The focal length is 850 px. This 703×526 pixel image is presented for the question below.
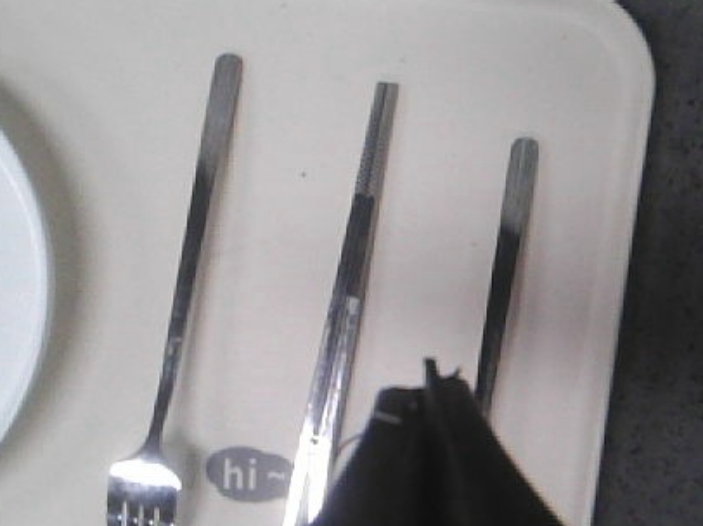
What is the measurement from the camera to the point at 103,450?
1.007ft

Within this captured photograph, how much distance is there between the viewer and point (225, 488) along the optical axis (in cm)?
30.0

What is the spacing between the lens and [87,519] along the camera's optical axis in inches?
12.08

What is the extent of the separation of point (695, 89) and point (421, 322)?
0.122 m

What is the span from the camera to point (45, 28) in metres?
0.315

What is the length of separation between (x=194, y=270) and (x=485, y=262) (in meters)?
0.101

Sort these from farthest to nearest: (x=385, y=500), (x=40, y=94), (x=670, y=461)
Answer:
(x=40, y=94)
(x=670, y=461)
(x=385, y=500)

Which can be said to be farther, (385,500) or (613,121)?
(613,121)

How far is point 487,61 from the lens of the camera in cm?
28.9

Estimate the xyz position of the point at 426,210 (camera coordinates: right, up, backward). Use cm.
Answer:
(2.6, 1.8, -29.2)

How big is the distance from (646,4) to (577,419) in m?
0.143

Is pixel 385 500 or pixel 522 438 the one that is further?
pixel 522 438

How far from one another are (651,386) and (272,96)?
163 millimetres

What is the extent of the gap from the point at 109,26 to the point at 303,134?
8.1 centimetres

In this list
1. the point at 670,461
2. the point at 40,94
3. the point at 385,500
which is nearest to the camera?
the point at 385,500

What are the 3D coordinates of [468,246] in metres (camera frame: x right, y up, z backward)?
(0.040, 0.006, -0.289)

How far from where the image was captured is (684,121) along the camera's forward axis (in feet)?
0.920

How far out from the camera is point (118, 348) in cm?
30.7

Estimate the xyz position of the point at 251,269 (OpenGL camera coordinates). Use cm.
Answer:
(-3.5, -0.2, -30.1)

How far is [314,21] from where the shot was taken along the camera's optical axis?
29.9cm

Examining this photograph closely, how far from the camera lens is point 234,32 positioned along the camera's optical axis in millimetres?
304

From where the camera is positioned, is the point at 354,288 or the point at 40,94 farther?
the point at 40,94

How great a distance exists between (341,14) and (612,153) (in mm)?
106
